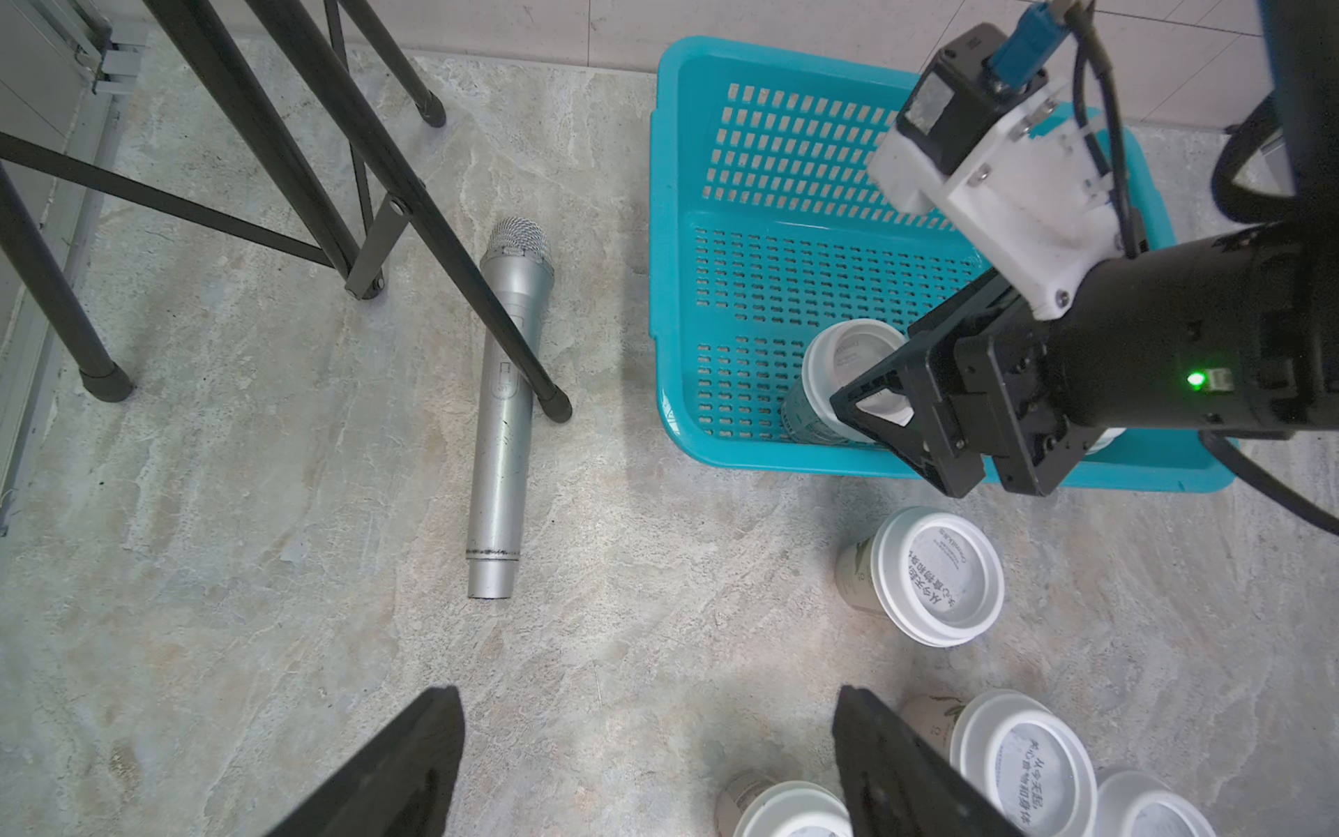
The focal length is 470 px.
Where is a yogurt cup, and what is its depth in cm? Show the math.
Pixel: (923, 573)
Edge pixels: (897, 625), (955, 514)
Size in pixels = √((955 − 897)² + (625 − 514)²) = 125 px
True size ≈ 6.8 cm
Depth = focal length × true size / size in pixels = 470 × 6.8 / 125 = 25.6 cm
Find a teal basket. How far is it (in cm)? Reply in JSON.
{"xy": [783, 248], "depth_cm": 38.7}
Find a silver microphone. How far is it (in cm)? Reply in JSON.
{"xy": [518, 271], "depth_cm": 30.1}
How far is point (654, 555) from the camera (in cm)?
30.7
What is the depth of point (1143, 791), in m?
0.24
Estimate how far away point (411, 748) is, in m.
0.08
